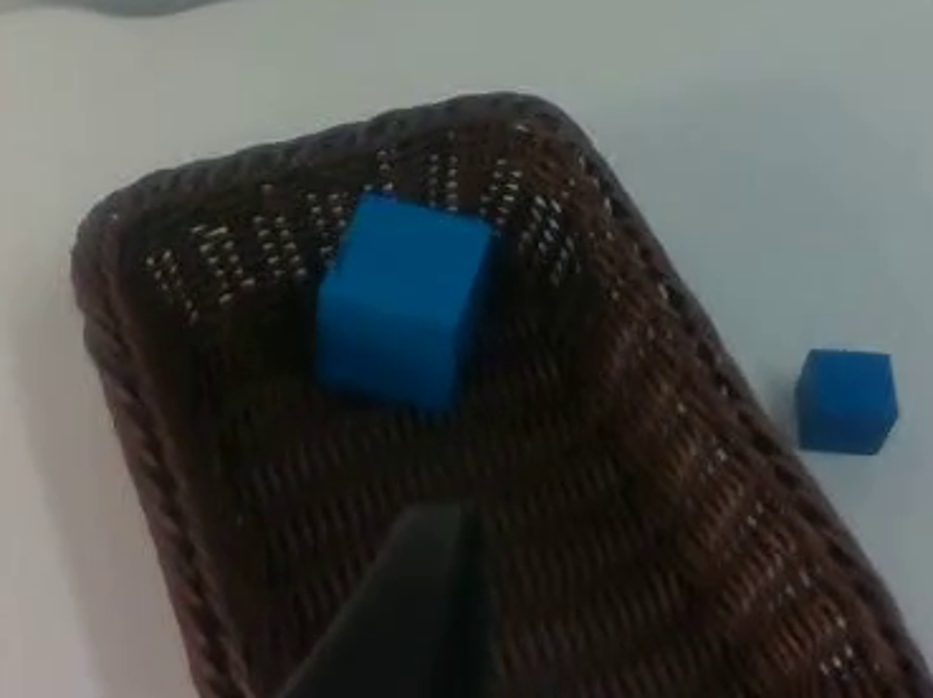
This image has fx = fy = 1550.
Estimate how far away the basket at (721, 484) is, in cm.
48.5
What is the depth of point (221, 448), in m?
0.542
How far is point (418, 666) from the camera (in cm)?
11.9
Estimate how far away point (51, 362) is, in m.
0.575
